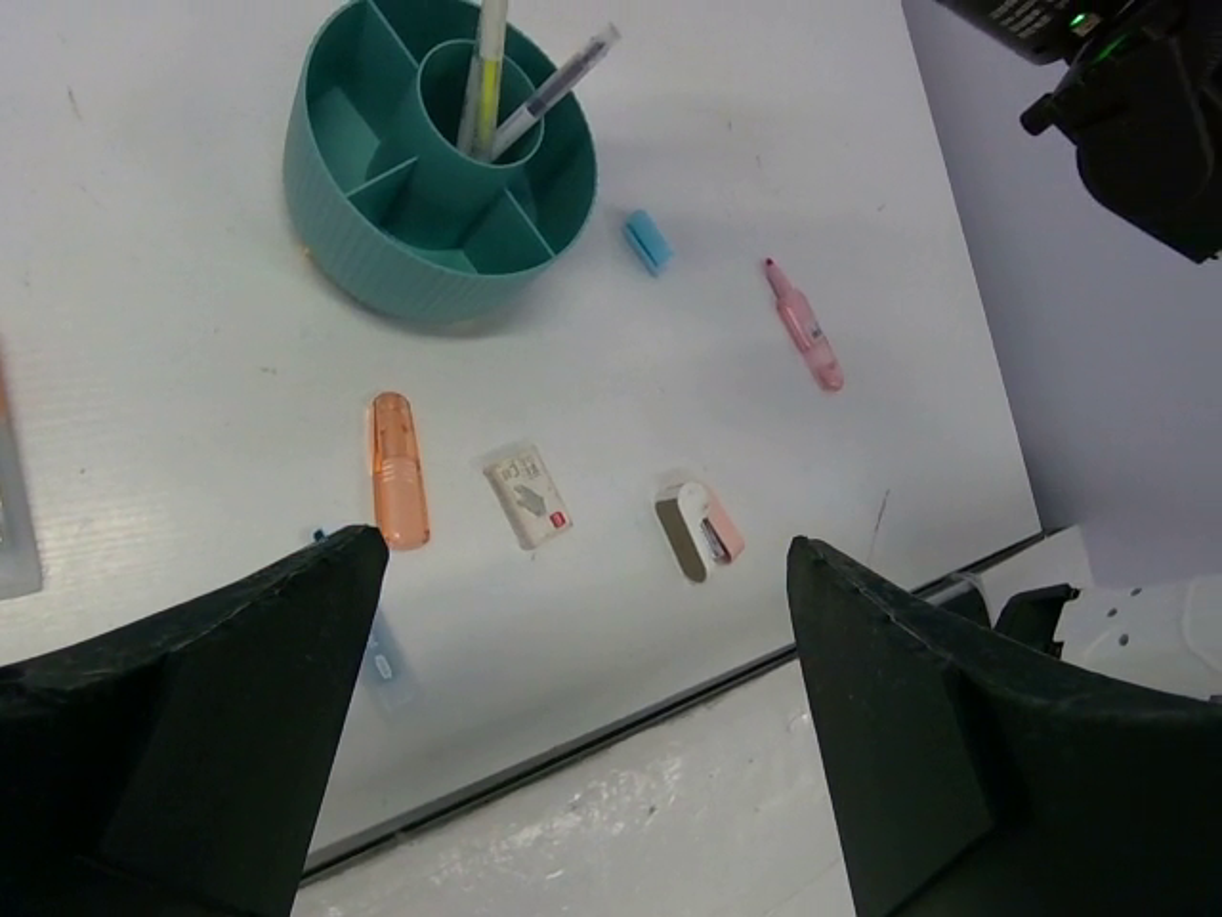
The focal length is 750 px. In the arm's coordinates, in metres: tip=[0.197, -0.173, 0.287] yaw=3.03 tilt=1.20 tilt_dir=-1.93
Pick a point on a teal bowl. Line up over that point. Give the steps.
Teal bowl: pixel (434, 237)
Spot straight below the gripper: (306, 607)
Error right in the image ≈ 0.037 m
Error up in the image ≈ 0.194 m
Image right, in the arm's axes = (cos(yaw), sin(yaw)) = (cos(3.03), sin(3.03)) = (-0.994, 0.111)
Image up, in the arm's axes = (-sin(yaw), cos(yaw)) = (-0.111, -0.994)
Move = error right × image right + error up × image up = 0.037 × (-0.994, 0.111) + 0.194 × (-0.111, -0.994) = (-0.058, -0.189) m
New position = tip + move = (0.197, -0.173) + (-0.058, -0.189) = (0.139, -0.362) m
Length of the move = √((-0.058)² + (-0.189)²) = 0.198 m
Lined up to begin with (within 0.02 m)? 0.198 ≥ 0.02, so no
